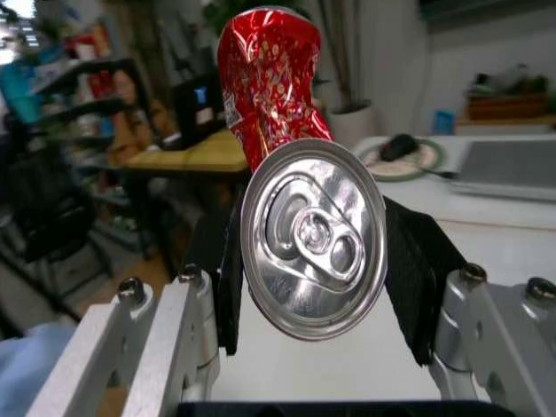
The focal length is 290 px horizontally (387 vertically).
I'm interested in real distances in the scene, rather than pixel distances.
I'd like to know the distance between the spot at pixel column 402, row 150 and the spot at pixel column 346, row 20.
That's roughly 193.9 cm.

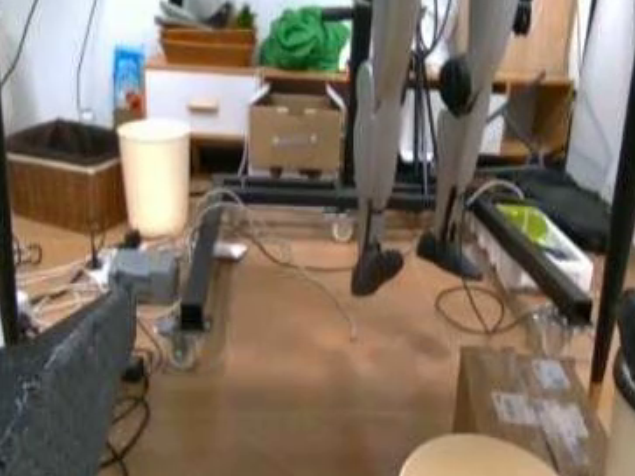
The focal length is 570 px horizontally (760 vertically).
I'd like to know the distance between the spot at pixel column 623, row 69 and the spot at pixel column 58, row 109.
That's roughly 234.9 cm.

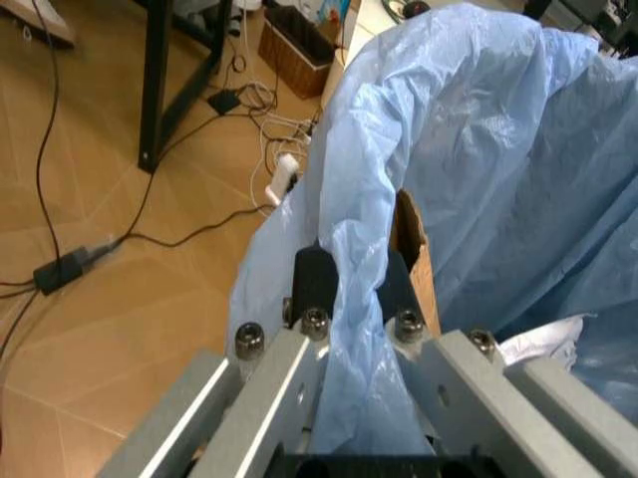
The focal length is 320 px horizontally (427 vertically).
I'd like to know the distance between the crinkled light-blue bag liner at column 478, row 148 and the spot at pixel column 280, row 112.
That's roughly 173.6 cm.

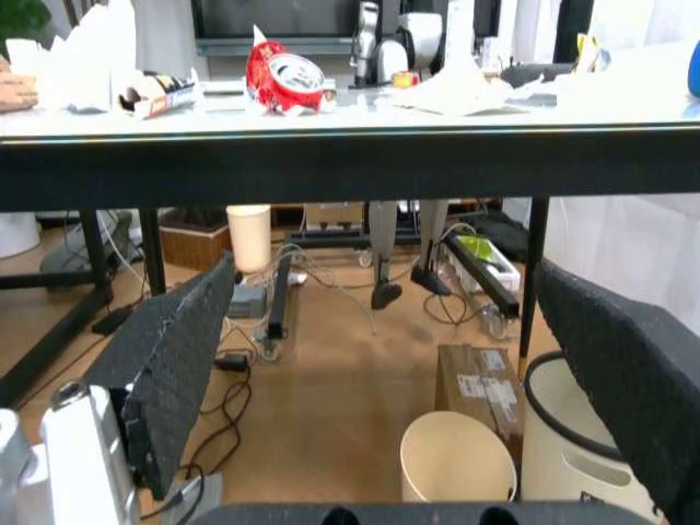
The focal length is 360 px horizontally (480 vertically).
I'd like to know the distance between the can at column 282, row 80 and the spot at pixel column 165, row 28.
That's roughly 256.7 cm.

